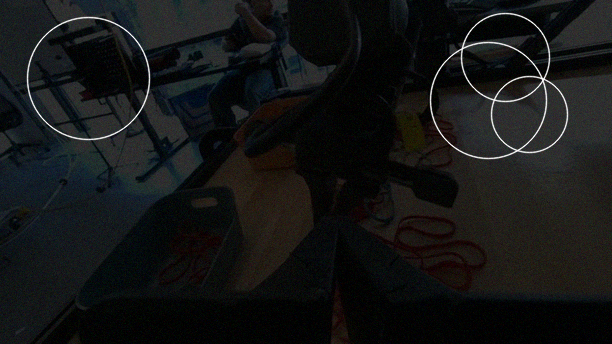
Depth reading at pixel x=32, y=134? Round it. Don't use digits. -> three hundred sixty-two centimetres
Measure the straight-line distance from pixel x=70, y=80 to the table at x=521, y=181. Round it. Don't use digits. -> two hundred seventy-nine centimetres
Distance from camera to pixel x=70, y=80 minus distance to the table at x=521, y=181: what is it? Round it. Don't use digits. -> one hundred eighty-eight centimetres
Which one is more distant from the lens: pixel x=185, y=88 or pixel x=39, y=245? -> pixel x=185, y=88
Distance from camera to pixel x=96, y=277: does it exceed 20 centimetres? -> yes
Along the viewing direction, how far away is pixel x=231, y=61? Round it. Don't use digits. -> one hundred eighty-nine centimetres
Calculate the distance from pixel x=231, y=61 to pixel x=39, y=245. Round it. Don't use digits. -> one hundred eighty centimetres
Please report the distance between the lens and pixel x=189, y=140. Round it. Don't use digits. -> three hundred centimetres
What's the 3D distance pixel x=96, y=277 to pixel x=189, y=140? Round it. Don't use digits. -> two hundred ninety-two centimetres
